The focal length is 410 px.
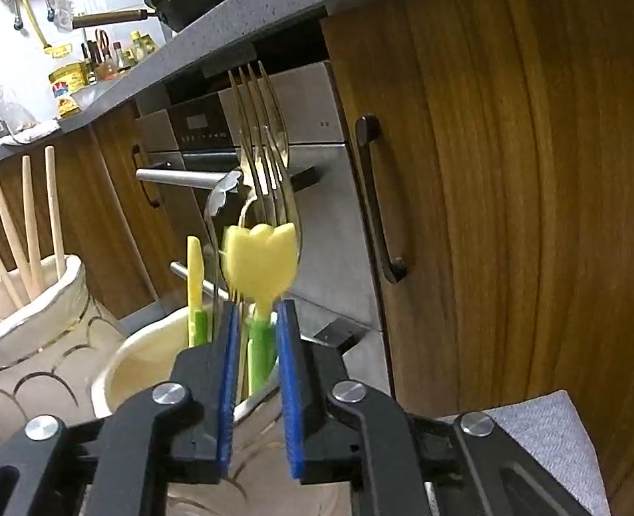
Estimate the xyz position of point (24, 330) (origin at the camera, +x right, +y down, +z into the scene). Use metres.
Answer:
(-0.105, 0.030, 0.121)

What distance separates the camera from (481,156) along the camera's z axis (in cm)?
26.4

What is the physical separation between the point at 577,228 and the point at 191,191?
0.605 meters

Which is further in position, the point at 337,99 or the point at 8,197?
the point at 8,197

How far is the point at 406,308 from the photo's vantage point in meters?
0.402

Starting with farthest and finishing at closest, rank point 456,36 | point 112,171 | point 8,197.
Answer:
point 112,171 > point 8,197 > point 456,36

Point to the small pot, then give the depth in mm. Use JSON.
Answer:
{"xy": [140, 371], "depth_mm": 156}

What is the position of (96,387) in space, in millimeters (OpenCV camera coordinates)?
(-81, 52, 134)

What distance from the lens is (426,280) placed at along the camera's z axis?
364 millimetres

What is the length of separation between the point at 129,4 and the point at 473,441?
70.98 inches

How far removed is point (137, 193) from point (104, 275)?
1.003 ft

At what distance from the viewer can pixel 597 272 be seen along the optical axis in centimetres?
23.0

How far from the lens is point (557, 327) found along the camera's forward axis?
10.74 inches

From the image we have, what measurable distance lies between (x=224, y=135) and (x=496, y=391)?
17.40 inches

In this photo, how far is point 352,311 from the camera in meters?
0.478

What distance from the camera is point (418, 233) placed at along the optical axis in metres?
0.345

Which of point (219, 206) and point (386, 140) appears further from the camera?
point (386, 140)

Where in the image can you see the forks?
[259,138]

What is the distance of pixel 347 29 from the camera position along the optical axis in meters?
0.290
